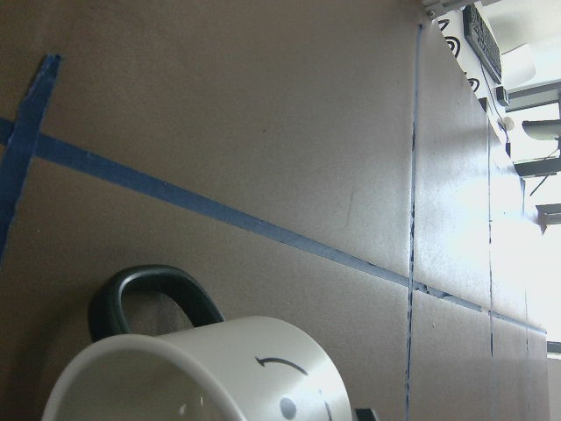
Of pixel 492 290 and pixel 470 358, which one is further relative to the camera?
pixel 492 290

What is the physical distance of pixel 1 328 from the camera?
0.147 meters

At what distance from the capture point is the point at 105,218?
0.182 metres

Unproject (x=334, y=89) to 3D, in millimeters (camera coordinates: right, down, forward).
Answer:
(46, -107, 354)

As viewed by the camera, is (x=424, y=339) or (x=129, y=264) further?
(x=424, y=339)

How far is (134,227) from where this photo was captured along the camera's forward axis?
193 mm

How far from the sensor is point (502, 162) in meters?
0.950

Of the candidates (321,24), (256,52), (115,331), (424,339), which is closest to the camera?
(115,331)

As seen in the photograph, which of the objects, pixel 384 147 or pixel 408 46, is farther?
pixel 408 46

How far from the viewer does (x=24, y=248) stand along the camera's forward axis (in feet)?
0.510

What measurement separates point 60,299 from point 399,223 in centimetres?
35.3

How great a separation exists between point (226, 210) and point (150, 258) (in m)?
0.058

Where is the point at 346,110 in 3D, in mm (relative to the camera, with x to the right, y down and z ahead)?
(59, -93, 368)

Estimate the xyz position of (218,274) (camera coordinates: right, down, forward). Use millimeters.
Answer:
(-35, 35, 232)

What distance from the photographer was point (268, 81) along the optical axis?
0.281m

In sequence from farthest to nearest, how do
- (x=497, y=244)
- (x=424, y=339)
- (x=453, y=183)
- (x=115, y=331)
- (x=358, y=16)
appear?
(x=497, y=244), (x=453, y=183), (x=424, y=339), (x=358, y=16), (x=115, y=331)

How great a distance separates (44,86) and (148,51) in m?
0.059

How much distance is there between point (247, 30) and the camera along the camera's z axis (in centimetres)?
26.8

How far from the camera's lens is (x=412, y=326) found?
44.8 cm

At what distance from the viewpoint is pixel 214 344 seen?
0.133 meters

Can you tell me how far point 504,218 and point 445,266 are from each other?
0.459 meters

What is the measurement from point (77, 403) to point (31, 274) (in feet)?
0.172

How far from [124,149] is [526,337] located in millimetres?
1133
